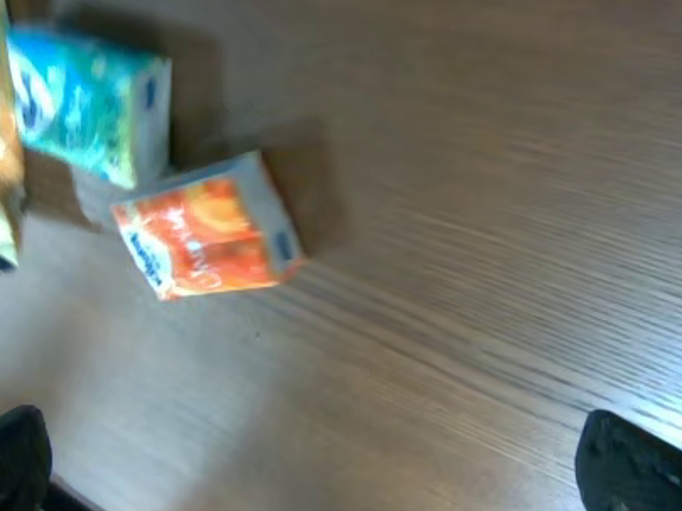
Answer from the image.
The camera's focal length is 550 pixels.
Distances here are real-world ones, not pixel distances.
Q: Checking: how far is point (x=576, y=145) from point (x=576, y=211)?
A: roughly 0.021 metres
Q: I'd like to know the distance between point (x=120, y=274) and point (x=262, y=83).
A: roughly 0.149 metres
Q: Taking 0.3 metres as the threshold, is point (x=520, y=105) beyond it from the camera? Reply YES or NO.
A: NO
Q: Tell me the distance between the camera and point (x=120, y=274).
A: roughly 0.296 metres
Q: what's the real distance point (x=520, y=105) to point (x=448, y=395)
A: roughly 0.123 metres
